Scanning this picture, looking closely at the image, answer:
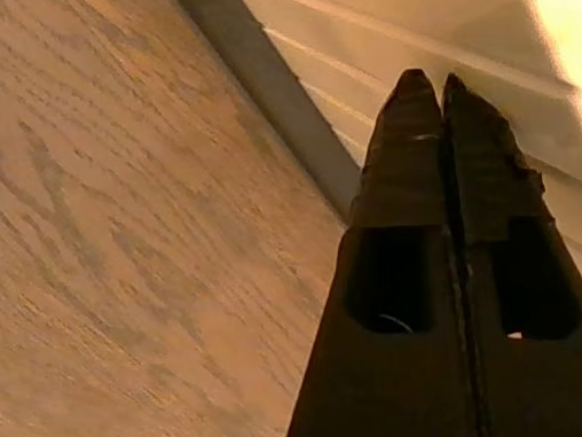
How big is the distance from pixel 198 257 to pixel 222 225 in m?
0.03

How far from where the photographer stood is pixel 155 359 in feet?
1.88

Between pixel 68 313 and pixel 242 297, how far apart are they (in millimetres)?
126

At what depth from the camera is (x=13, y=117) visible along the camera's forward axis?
0.47m

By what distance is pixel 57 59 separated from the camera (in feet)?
1.52

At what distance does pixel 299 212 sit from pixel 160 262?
0.11 meters

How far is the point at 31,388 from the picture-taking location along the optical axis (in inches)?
21.29

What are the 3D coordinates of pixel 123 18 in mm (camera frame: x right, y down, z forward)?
(-105, -126, 470)

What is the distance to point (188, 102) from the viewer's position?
20.00 inches

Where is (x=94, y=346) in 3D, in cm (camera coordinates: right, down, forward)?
(-13.6, 8.9, 54.8)

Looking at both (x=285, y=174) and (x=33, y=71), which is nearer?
(x=33, y=71)

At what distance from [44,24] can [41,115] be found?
0.06m

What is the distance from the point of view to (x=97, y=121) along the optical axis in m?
0.49

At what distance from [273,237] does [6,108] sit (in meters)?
0.21

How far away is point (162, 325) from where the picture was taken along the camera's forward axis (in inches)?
22.20

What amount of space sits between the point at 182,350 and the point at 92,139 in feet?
0.59

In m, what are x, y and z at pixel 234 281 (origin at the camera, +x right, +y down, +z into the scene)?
(-0.040, 0.046, 0.575)

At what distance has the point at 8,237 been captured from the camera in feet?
1.62

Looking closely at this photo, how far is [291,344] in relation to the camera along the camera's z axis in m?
0.62
